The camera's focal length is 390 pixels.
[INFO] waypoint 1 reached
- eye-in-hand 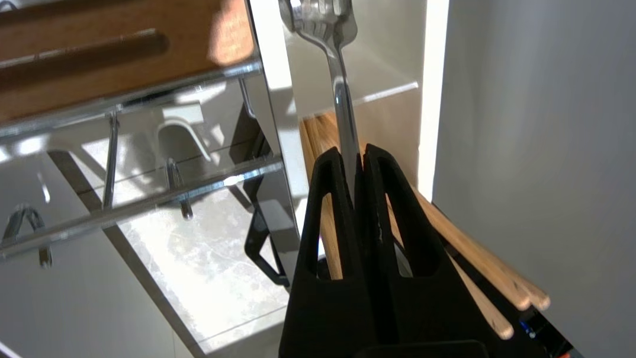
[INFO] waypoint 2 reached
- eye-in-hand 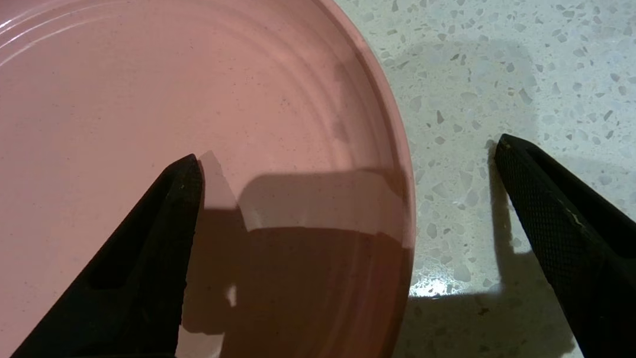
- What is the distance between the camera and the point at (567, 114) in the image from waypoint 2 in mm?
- 118 mm
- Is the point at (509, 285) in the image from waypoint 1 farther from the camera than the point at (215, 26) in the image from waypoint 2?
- yes
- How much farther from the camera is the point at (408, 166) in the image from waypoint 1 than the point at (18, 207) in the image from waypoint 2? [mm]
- 60 mm
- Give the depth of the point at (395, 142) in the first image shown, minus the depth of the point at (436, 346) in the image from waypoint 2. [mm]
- 91 mm
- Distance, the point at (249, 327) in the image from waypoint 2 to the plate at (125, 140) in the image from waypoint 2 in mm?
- 79 mm
